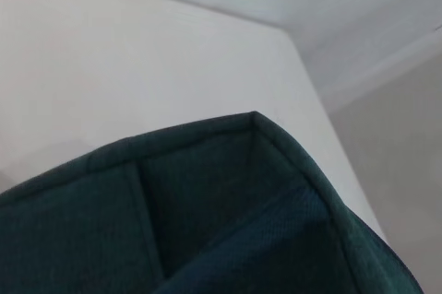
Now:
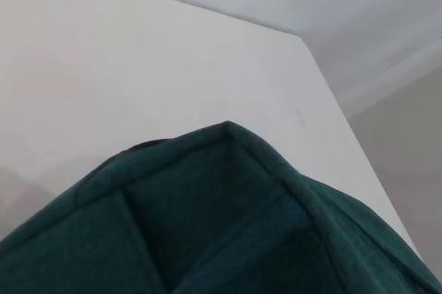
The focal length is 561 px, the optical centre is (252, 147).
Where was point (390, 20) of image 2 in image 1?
[378, 14]
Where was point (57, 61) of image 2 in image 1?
[14, 60]
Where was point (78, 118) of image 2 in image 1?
[34, 120]
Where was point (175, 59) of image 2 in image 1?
[146, 55]
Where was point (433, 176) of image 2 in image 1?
[420, 168]
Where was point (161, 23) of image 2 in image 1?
[132, 17]
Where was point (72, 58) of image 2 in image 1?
[31, 56]
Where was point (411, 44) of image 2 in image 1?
[400, 37]
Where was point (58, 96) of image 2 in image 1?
[13, 97]
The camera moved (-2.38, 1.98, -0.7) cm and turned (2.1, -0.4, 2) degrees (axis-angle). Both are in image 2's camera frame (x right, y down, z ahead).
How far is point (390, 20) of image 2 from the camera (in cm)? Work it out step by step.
In image 1: (378, 14)
Lens distortion: small
Corrected for the turn = (378, 14) rotated by (-2.1, 0.4, -2) degrees = (377, 31)
Shift in x = 377 − 390 = -13 px
Pixels from centre = 377 − 252 = 125 px
Depth = (focal length × move right − pixels from centre × move ahead) / shift = (561 × (-2.38) − 125 × (-0.7)) / (-13) = (-1335.18 − (-87.5)) / (-13) = -1247.68 / (-13) = 96.0 cm
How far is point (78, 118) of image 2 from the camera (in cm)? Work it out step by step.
In image 1: (34, 120)
Lens distortion: small
Corrected for the turn = (34, 120) rotated by (-2.1, 0.4, -2) degrees = (38, 148)
Shift in x = 38 − 78 = -40 px
Pixels from centre = 38 − 252 = -214 px
Depth = (focal length × move right − pixels from centre × move ahead) / shift = (561 × (-2.38) − (-214) × (-0.7)) / (-40) = (-1335.18 − 149.8) / (-40) = -1484.98 / (-40) = 37.1 cm
